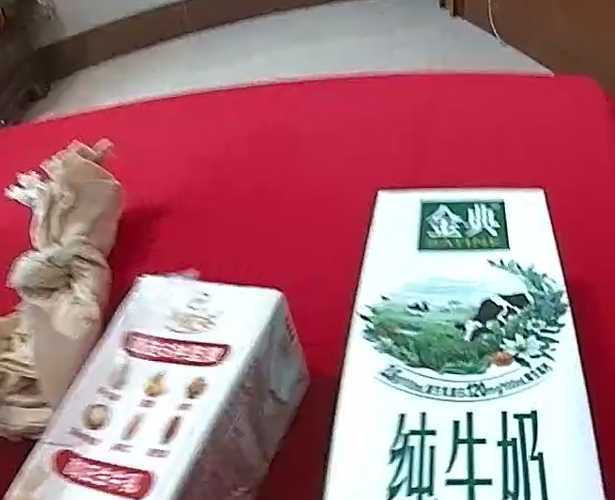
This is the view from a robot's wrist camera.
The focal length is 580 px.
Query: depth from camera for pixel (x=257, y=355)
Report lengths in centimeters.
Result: 14.3 cm.
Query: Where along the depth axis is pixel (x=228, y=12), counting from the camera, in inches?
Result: I'd estimate 99.2 in.
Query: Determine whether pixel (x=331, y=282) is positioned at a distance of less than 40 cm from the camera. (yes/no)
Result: Yes
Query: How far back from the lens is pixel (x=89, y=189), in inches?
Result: Roughly 9.6 in from the viewpoint.
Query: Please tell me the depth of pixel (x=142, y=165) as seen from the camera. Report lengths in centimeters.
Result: About 33.7 cm.
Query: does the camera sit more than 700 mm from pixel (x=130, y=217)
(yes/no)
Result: No
